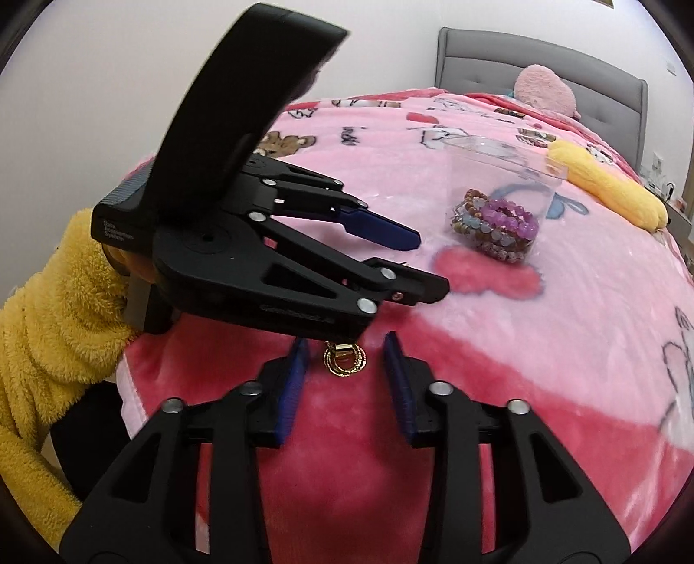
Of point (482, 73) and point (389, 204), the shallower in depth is point (389, 204).
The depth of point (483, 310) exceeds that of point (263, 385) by 6 cm.
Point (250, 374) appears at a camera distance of 12 cm.
